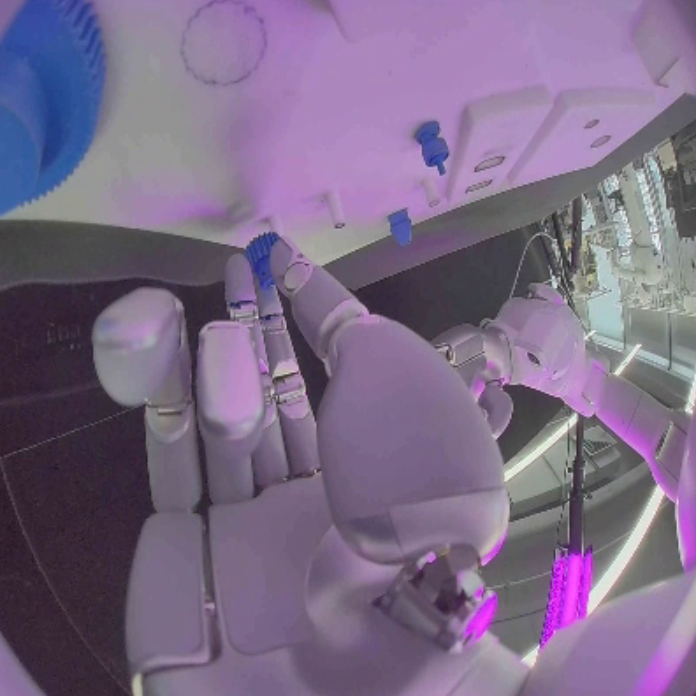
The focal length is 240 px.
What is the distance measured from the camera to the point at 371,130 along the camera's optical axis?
0.096m

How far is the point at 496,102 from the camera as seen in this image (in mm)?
82

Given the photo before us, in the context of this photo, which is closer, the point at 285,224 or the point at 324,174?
the point at 324,174

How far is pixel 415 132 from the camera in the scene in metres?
0.104

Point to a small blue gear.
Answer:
(261,248)

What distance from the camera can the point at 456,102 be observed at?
8.5cm

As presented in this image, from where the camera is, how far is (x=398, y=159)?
0.126m

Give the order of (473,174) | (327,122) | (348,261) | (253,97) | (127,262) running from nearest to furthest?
(253,97) < (327,122) < (127,262) < (473,174) < (348,261)

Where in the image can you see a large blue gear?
[20, 88]

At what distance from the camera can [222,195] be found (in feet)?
0.336

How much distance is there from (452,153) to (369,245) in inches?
6.89

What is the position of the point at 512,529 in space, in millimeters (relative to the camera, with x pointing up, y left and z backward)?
(-1809, -2052, -2250)

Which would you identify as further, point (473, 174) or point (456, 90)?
point (473, 174)

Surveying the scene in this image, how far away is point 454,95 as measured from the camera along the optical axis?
0.080 metres

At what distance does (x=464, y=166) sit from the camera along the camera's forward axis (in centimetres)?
13.3

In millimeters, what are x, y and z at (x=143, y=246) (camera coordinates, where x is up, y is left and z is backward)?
(48, 123, -105)

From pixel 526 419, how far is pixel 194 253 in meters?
1.675

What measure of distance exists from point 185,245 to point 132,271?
0.047 meters

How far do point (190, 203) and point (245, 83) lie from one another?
0.212 ft
